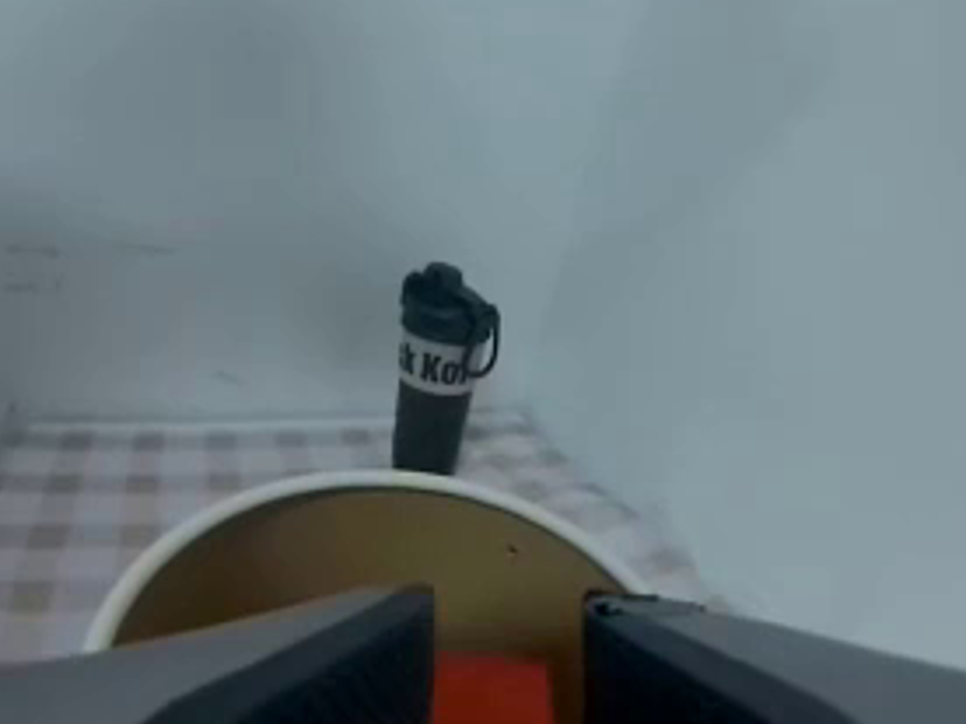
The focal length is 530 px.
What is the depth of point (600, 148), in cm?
63.7
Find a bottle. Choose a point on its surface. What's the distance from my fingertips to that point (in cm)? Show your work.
Where the fingertips would meet: pixel (472, 576), depth ≈ 10.7 cm
Bottle: pixel (453, 334), depth ≈ 48.5 cm
Forward = object depth - fingertip depth = 48.5 - 10.7 = 37.8 cm
Right of the fingertips ≈ -4.1 cm
Down from the fingertips ≈ -4.8 cm
Total distance = sqrt(forward^2 + right^2 + down^2) = sqrt(37.8^2 + (-4.1)^2 + (-4.8)^2) = 38.3 cm
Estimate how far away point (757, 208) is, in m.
0.445
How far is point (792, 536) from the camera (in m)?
0.395
